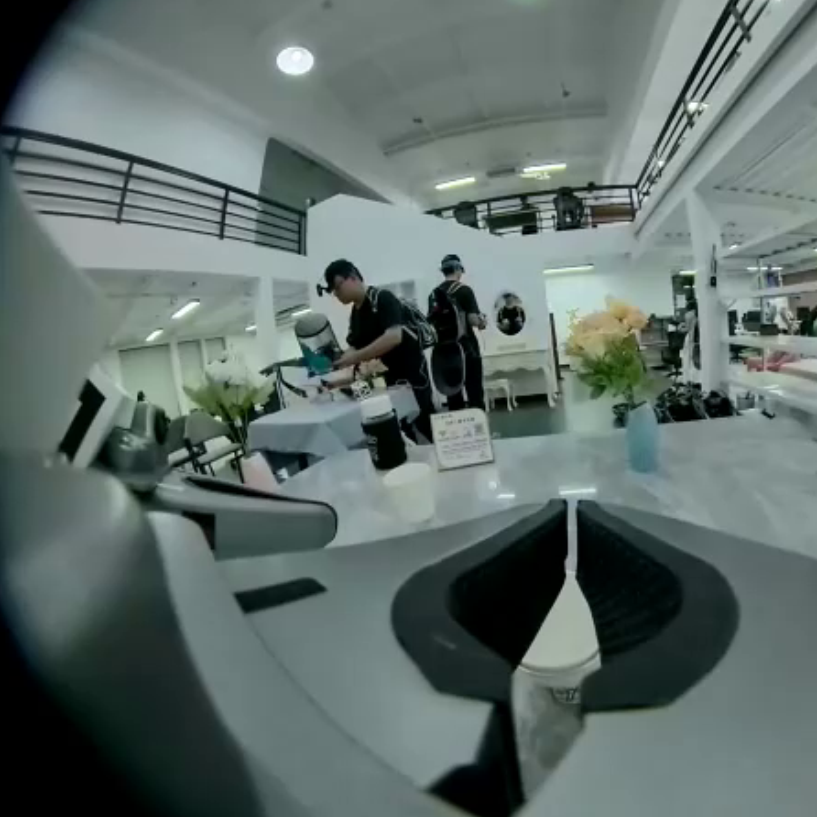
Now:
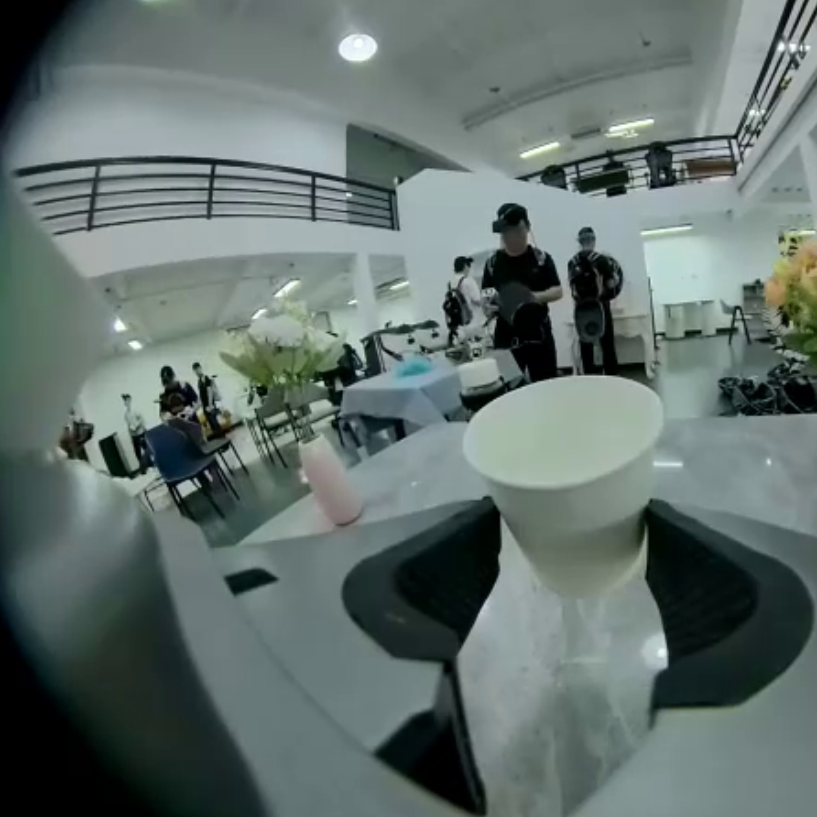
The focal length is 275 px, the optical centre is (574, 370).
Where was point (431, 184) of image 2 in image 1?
[342, 209]
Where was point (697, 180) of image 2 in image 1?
[598, 224]
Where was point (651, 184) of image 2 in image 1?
[557, 226]
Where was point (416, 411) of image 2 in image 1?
[321, 444]
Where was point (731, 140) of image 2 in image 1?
[632, 189]
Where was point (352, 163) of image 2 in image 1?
[267, 180]
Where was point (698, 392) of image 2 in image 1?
[597, 418]
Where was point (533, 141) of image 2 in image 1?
[450, 175]
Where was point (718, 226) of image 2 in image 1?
[617, 266]
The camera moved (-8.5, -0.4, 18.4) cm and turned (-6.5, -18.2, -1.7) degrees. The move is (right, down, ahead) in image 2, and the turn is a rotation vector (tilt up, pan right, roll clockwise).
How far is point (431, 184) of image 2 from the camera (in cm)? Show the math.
Same point in image 1: (342, 209)
Lens distortion: too large to triangulate
Depth ≈ 354.9 cm
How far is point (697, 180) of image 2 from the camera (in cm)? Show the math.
Same point in image 1: (598, 224)
Lens distortion: too large to triangulate
Depth ≈ 394.3 cm
